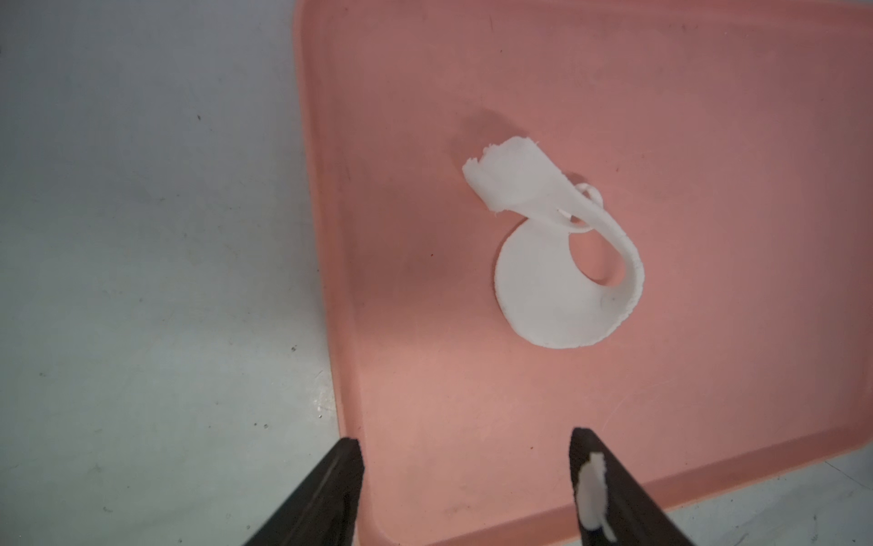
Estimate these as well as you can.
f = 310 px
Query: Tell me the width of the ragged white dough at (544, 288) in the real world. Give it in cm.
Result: About 5.9 cm.
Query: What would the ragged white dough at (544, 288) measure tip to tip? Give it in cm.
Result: About 10.8 cm.
